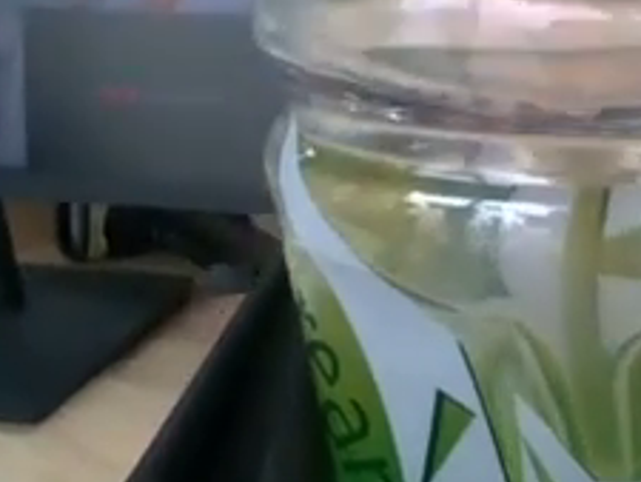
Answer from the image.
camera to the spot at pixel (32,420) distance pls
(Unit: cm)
50.7 centimetres.
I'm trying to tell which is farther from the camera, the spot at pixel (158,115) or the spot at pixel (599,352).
The spot at pixel (158,115).
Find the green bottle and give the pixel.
(599,318)
